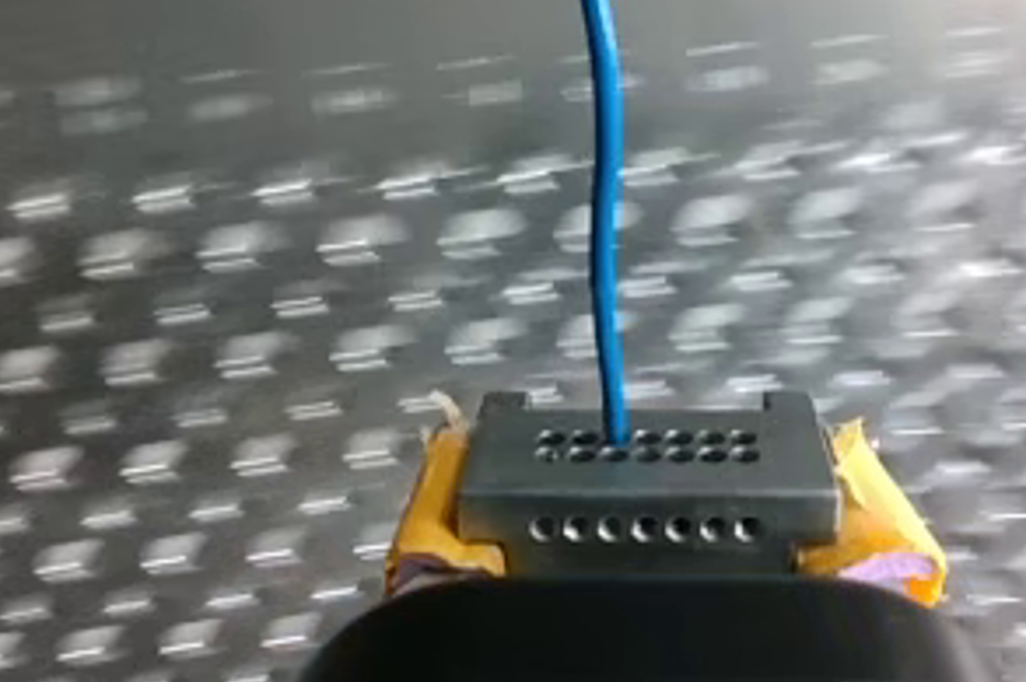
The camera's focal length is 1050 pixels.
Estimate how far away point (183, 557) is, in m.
0.20
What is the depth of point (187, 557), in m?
0.20
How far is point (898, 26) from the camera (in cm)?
16.9
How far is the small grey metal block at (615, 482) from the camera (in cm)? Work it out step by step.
Physical size ≈ 4.0 cm
Opposite edges: (460, 482), (835, 482)
Apparent size = 835 - 460 = 375 px
Depth = focal length · physical size / apparent size = 1050 · 4.0 / 375 = 11.2 cm
